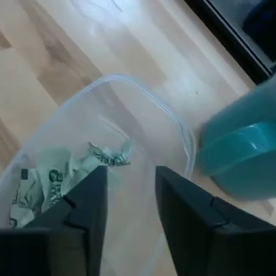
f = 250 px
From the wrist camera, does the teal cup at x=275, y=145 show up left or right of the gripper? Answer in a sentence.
For alignment with the teal cup at x=275, y=145, the direction of travel is right.
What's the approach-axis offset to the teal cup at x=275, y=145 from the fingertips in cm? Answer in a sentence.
Along the gripper's pointing direction, the teal cup at x=275, y=145 lies ahead of the fingertips by 6 cm.
